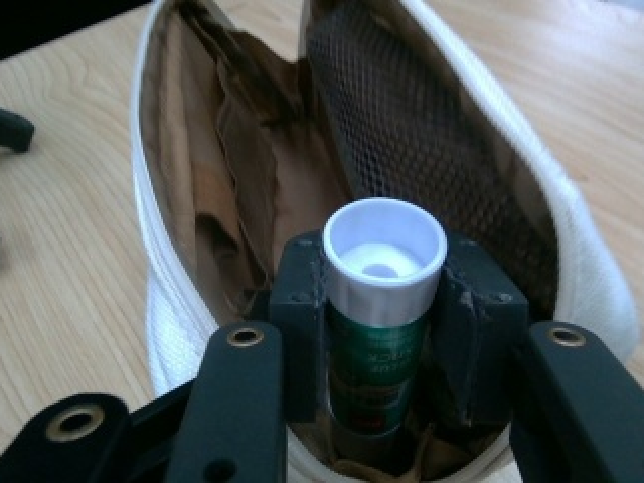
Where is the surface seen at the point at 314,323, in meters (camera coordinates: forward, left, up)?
(0.073, 0.001, -0.014)

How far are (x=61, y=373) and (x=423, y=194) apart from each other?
0.564 ft

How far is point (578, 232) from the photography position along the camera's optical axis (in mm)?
83

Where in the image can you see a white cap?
(381,250)

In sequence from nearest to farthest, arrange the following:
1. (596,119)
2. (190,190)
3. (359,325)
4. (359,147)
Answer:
(359,325) → (190,190) → (359,147) → (596,119)

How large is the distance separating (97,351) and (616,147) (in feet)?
0.93

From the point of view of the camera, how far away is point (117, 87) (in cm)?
33.5

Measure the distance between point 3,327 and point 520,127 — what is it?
23.8 cm

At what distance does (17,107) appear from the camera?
1.098ft

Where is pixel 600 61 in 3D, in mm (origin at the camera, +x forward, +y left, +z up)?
(283, -187, 121)

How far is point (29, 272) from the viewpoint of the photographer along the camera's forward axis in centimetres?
23.3

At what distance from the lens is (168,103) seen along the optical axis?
0.445 ft

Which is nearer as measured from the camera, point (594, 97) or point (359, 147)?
point (359, 147)

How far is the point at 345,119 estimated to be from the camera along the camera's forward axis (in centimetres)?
17.7

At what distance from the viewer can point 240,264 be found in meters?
0.13

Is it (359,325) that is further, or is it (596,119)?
(596,119)

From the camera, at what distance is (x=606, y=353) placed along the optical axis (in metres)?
0.06

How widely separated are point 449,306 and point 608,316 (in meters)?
0.03
